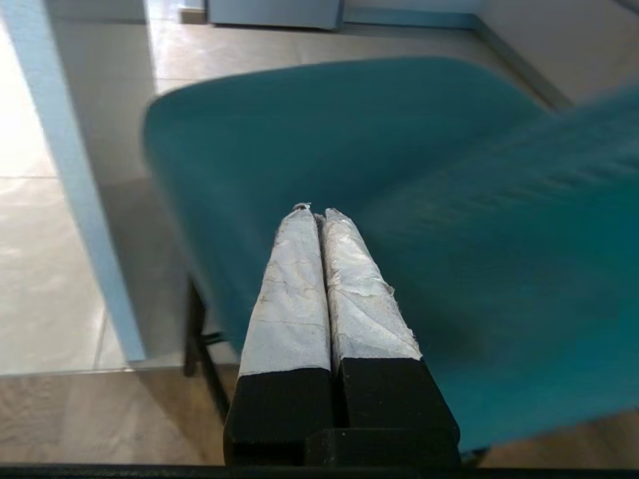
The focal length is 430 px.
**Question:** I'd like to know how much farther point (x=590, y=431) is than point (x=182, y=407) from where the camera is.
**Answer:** That's about 12.1 cm.

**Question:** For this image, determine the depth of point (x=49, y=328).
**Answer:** Looks like 85.3 cm.

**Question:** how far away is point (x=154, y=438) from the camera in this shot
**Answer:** Estimated at 74.9 cm.

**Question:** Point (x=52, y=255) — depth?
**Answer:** Maybe 97.9 cm.

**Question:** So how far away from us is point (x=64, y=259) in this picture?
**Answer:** 97.6 cm.

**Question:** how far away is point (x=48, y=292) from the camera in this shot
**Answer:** The depth is 91.0 cm.

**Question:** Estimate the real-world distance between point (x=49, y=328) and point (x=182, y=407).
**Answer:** roughly 33.7 cm

